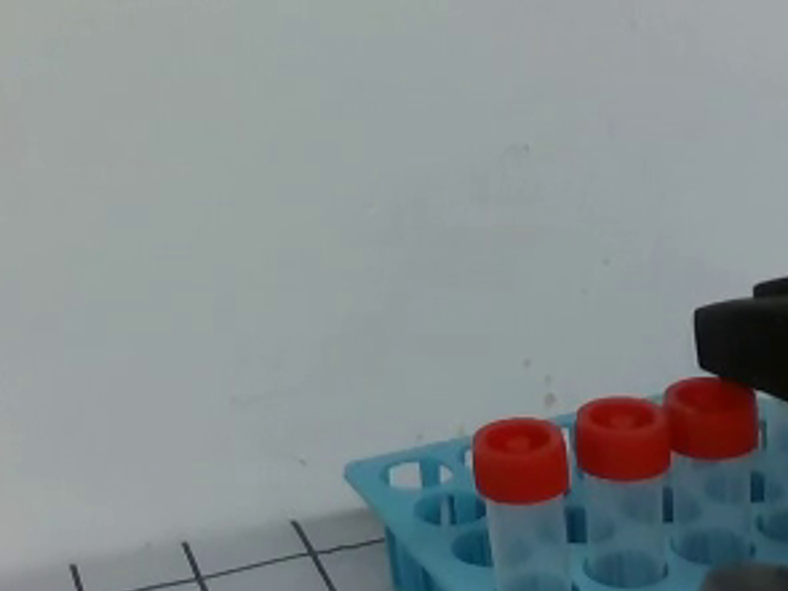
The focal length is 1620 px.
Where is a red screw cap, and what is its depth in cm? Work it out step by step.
Position in the image: (516, 450)
Edge pixels: (474, 461), (564, 461)
Apparent size = 564 - 474 = 90 px
Actual size ~ 2.8 cm
Depth = focal length * actual size / apparent size = 1620 * 2.8 / 90 = 50.4 cm
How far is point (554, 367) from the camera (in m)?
0.687
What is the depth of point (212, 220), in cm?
63.5
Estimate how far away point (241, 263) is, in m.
0.643
